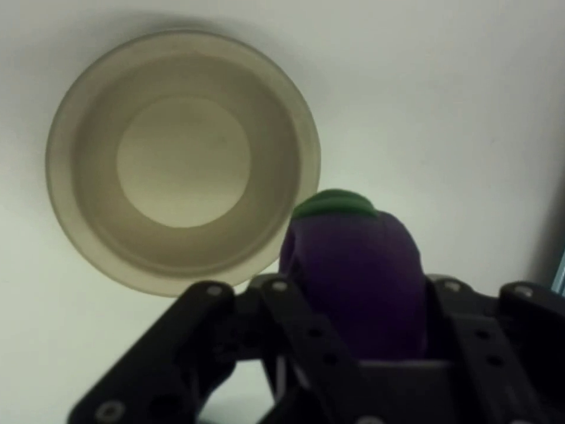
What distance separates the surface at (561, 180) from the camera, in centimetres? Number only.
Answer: 39.0
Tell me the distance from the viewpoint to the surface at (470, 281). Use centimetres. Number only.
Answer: 39.2
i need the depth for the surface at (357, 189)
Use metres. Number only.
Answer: 0.328
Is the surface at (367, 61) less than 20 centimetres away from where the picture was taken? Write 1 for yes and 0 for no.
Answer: 0
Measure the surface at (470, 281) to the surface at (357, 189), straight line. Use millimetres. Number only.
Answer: 149
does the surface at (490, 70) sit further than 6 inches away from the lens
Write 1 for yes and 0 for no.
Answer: 1
